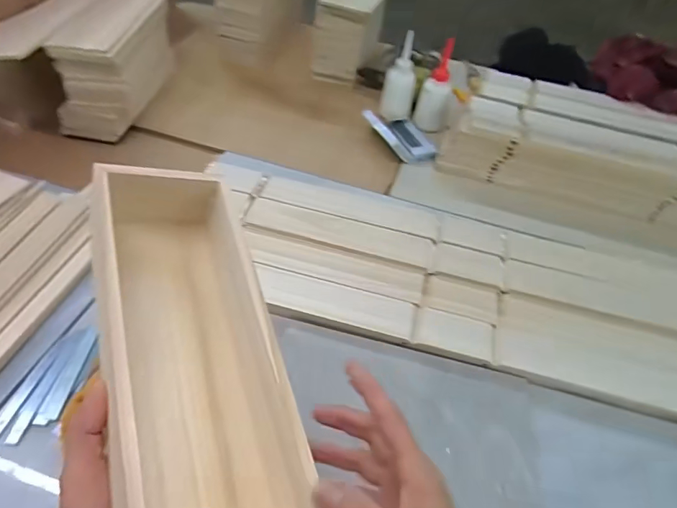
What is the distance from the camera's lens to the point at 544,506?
45.5cm

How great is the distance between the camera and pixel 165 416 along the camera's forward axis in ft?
0.966

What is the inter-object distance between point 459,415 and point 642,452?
0.652ft

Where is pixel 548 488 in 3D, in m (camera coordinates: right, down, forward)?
(0.218, 0.244, 0.470)

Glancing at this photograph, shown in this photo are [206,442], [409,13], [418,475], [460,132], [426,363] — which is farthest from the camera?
[409,13]

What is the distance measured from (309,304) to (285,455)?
1.027ft

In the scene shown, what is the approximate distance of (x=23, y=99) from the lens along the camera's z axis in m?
0.747

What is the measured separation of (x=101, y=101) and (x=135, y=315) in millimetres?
566

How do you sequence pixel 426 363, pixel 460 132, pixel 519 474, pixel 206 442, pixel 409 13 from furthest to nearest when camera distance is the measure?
pixel 409 13 → pixel 460 132 → pixel 426 363 → pixel 519 474 → pixel 206 442

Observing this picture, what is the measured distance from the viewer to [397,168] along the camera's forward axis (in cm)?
80.3

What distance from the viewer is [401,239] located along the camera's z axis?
25.70 inches

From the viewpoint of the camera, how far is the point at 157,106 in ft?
2.718

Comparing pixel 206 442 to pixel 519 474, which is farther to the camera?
pixel 519 474

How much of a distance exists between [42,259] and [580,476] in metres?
0.670

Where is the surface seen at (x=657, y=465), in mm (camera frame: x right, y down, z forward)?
(343, 228, 490)

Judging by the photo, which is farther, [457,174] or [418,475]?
[457,174]

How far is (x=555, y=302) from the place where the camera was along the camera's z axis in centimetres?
58.4

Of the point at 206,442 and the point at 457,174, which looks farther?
the point at 457,174

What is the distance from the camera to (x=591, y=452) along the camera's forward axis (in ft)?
1.613

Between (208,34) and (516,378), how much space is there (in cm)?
100.4

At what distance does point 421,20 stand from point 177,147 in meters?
2.005

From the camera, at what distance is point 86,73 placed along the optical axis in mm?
711

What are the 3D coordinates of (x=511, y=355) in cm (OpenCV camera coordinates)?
(22.2, 13.1, 57.9)
